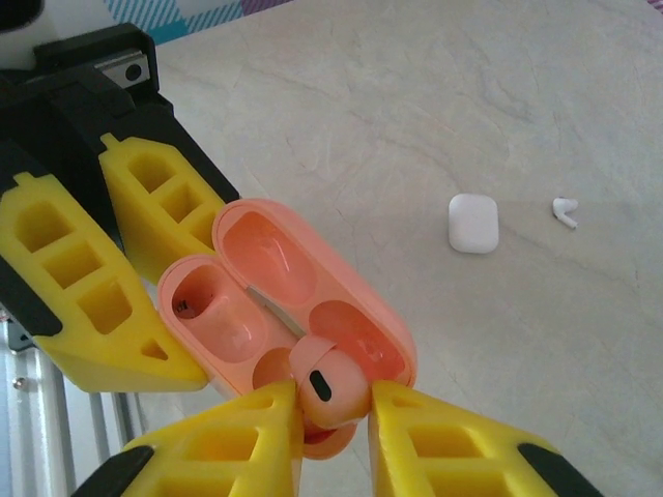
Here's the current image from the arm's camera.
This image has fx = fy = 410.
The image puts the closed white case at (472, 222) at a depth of 376 millimetres.
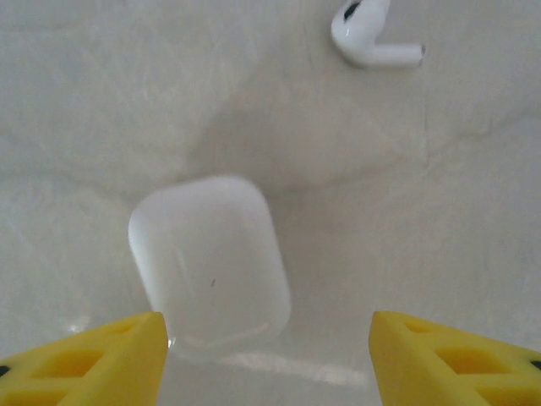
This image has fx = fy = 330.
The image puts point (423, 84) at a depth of 116 millimetres.
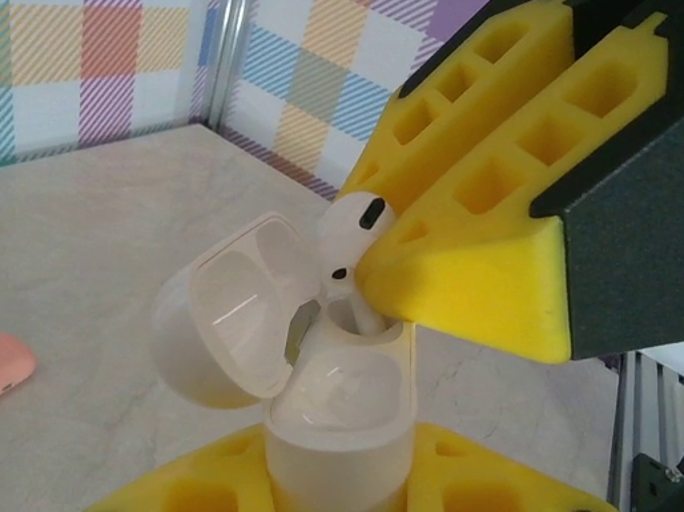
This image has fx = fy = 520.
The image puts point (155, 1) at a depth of 684 millimetres.
